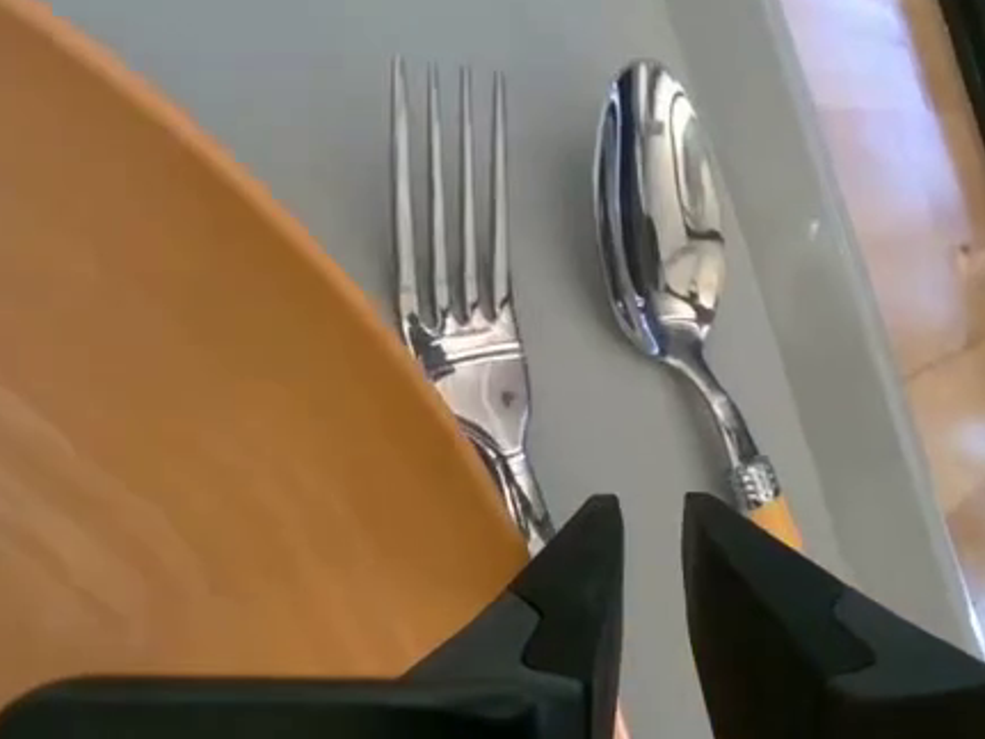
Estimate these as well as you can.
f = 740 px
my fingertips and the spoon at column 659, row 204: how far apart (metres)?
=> I'd put it at 0.075 m.
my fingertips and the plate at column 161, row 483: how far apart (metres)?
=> I'd put it at 0.064 m.
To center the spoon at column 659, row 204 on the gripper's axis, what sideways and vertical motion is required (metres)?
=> Go 0.008 m to the right and 0.040 m up.
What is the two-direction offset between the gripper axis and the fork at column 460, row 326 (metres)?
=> The sideways and vertical offset from the gripper's axis to the fork at column 460, row 326 is 0.029 m to the left and 0.023 m up.
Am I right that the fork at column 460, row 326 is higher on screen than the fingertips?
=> Yes.
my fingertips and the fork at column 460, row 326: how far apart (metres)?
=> I'd put it at 0.047 m.
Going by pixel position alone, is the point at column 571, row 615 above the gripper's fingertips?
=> No.
